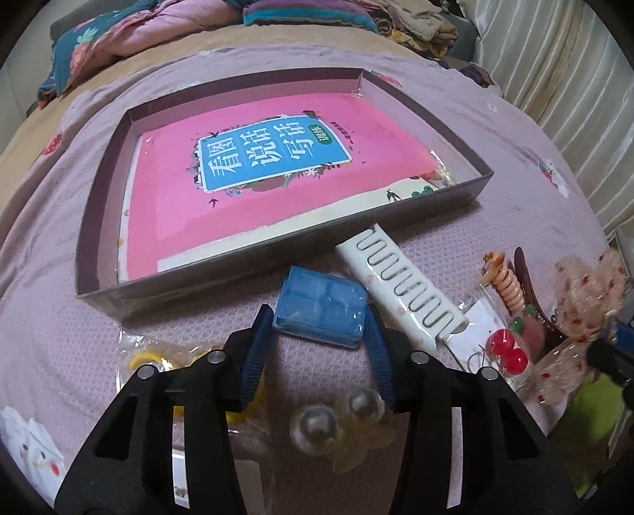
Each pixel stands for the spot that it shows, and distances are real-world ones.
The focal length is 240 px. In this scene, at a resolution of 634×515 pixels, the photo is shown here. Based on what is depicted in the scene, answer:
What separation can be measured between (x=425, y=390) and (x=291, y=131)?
8.61 inches

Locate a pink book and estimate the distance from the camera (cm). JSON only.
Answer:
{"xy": [253, 170], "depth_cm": 17.6}

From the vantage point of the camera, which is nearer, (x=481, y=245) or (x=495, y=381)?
(x=495, y=381)

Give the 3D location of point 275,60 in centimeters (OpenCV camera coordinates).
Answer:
(-7.2, -33.8, 32.6)

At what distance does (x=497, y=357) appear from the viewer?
0.104m

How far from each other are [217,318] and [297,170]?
122mm

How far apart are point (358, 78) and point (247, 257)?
0.299 meters

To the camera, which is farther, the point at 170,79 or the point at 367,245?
the point at 170,79

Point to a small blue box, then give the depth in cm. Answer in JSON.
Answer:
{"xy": [319, 311], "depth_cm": 10.9}

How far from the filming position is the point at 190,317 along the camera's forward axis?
118mm

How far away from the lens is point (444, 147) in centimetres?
20.1

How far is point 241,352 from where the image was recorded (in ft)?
0.264

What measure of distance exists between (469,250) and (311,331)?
0.138m

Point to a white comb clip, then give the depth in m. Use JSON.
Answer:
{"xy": [400, 285], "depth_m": 0.105}

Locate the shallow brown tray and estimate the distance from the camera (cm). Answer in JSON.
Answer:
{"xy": [237, 273], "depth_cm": 11.7}

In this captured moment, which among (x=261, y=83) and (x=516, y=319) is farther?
(x=261, y=83)

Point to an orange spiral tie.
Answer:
(505, 285)

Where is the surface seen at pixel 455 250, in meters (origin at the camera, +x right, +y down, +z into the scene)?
(0.103, -0.002, 0.160)

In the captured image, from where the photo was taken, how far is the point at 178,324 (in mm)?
116

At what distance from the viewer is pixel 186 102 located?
207 mm

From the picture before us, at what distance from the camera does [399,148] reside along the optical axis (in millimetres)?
215

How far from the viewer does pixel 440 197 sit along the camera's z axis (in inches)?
5.64
